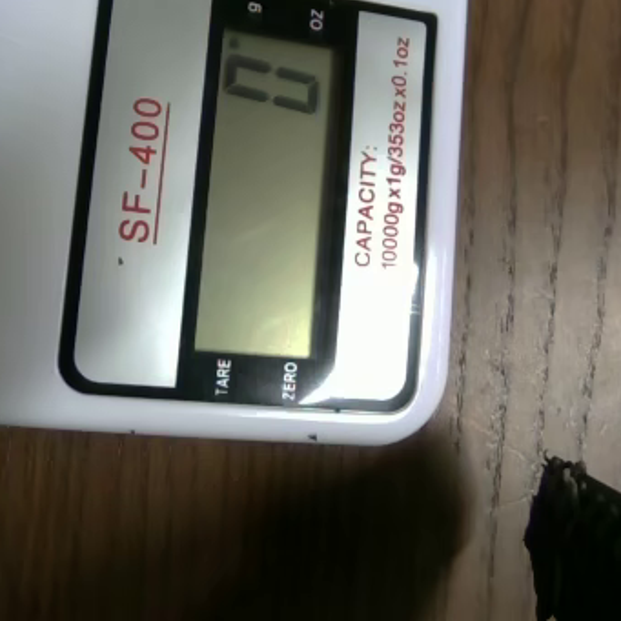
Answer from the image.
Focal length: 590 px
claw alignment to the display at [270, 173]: 0.2 centimetres to the right / 4.7 centimetres up
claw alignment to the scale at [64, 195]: 2.9 centimetres to the left / 4.6 centimetres up
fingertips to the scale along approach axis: 1.6 centimetres
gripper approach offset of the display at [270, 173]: 2.4 centimetres
